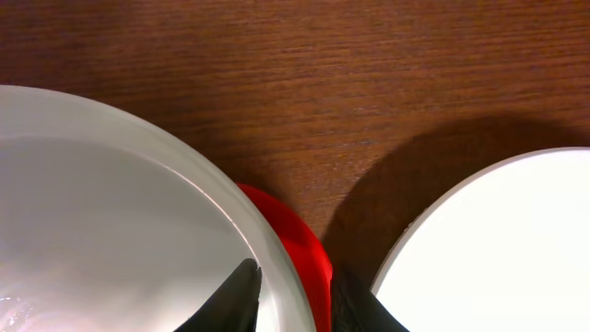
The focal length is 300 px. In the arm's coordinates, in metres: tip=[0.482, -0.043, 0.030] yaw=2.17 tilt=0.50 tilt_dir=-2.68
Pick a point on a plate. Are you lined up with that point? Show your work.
Plate: at (132, 227)
Spot straight below the gripper: (289, 266)
Error right in the image ≈ -0.059 m
Error up in the image ≈ 0.013 m
Image right, in the arm's axes = (cos(yaw), sin(yaw)) = (cos(2.17), sin(2.17)) = (-0.564, 0.826)
Image up, in the arm's axes = (-sin(yaw), cos(yaw)) = (-0.826, -0.564)
Move = error right × image right + error up × image up = -0.059 × (-0.564, 0.826) + 0.013 × (-0.826, -0.564) = (0.023, -0.056) m
Goal = tip + move = (0.482, -0.043) + (0.023, -0.056) = (0.505, -0.099) m
Length of the move = √(0.023² + (-0.056)²) = 0.061 m
Lined up (within 0.02 m)? 0.061 ≥ 0.02, so no
